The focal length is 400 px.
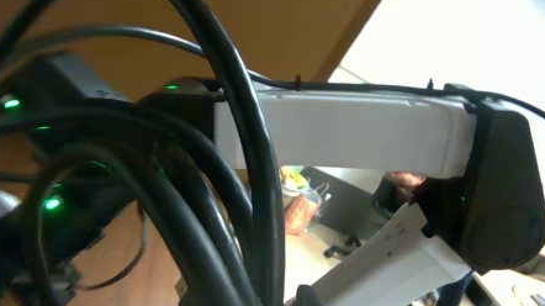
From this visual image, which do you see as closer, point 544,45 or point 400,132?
point 400,132

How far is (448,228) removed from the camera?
0.300 meters

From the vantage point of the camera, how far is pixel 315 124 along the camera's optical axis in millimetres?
285

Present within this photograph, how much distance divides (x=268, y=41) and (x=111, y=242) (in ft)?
1.493

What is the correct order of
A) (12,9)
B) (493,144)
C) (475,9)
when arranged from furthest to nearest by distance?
1. (475,9)
2. (12,9)
3. (493,144)

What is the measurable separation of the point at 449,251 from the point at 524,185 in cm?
7.6

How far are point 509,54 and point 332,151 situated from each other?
8.827 ft

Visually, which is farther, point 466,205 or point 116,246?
point 116,246

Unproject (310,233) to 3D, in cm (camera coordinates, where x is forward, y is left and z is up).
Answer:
(278.9, -26.4, -56.7)

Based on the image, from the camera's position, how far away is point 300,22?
764mm

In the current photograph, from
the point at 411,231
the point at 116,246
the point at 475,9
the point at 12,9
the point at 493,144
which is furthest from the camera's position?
the point at 475,9

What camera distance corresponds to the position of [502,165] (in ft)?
0.876

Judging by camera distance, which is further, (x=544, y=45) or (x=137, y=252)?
(x=544, y=45)

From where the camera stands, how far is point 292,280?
2247 millimetres

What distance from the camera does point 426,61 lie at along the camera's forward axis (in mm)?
2447

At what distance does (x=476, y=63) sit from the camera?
8.124ft

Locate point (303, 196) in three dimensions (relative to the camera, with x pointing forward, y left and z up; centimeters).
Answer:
(253.9, -20.0, -28.0)

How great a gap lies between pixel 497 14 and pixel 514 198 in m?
2.548

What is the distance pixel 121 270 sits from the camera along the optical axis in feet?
1.930

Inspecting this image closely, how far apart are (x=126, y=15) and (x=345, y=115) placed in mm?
603

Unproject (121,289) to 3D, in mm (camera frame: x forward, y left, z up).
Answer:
(562, 213, -193)

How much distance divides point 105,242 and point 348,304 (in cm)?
42.6

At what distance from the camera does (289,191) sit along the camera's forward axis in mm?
2474
